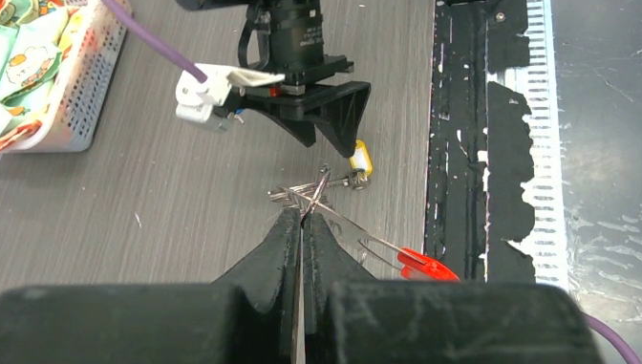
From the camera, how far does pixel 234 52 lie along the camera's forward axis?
23.60 inches

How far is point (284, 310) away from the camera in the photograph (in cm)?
6.9

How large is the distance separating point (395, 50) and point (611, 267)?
1.072ft

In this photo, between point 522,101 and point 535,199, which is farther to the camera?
point 522,101

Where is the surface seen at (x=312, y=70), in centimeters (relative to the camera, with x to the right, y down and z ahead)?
(-0.7, -9.0, 33.0)

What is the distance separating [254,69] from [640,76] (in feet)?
1.27

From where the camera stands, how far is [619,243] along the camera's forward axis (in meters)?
0.38

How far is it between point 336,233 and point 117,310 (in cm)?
43.6

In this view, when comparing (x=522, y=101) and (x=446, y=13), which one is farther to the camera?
(x=446, y=13)

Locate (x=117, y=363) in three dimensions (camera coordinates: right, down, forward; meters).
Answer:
(-0.015, 0.014, 0.031)

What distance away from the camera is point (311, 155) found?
1.660 feet

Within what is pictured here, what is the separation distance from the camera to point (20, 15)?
663 mm

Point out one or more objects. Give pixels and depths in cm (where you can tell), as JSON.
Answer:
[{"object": "white basket", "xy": [83, 79], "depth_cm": 58.5}, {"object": "yellow tag", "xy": [362, 160]}]

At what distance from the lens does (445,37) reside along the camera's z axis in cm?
50.4

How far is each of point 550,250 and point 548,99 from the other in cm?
16.1

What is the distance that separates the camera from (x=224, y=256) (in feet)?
1.63

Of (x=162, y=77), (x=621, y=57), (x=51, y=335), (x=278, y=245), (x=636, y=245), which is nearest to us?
(x=51, y=335)

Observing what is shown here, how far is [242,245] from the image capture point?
0.49m
